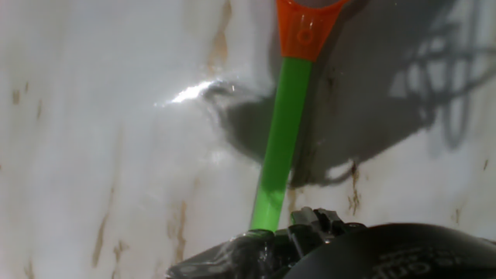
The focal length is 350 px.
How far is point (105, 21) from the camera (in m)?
0.23
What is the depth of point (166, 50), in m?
0.24
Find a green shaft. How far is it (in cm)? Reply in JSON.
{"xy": [297, 67], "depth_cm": 21.9}
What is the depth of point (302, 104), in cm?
22.9
